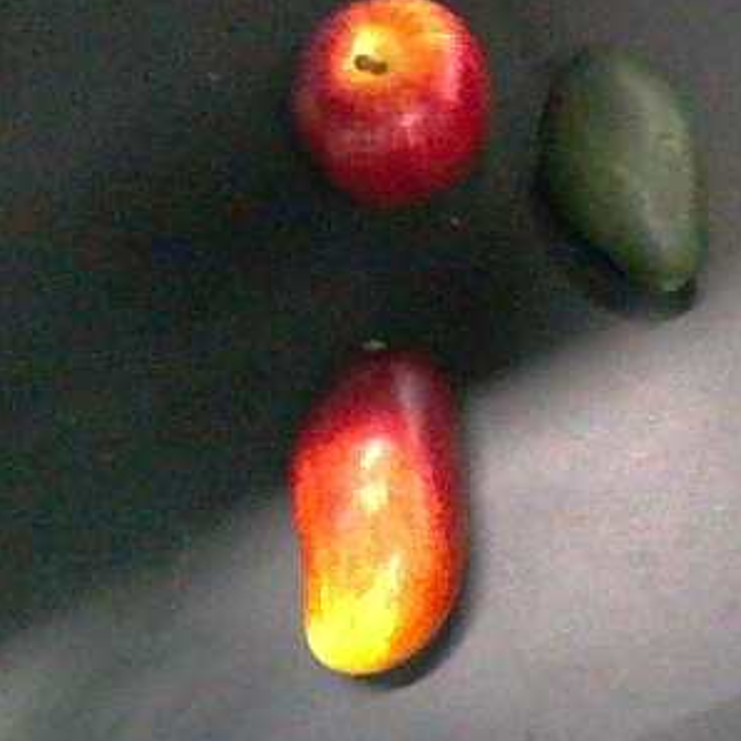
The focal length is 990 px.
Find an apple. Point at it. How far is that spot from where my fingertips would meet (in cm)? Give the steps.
Where the fingertips would meet: at (388, 625), depth ≈ 10.0 cm
Apple: at (391, 95), depth ≈ 37.3 cm
Ahead = object depth − fingertip depth = 37.3 − 10.0 = 27.3 cm
Right of the fingertips ≈ 2.2 cm
Down from the fingertips ≈ -13.8 cm
Straight-line distance = √(ahead² + right² + down²) = √(27.3² + 2.2² + (-13.8)²) = 30.7 cm
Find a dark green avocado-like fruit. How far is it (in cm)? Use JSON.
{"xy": [622, 165], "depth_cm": 36.2}
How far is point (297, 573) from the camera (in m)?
0.398
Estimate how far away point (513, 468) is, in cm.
38.7
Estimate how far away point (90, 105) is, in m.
0.496
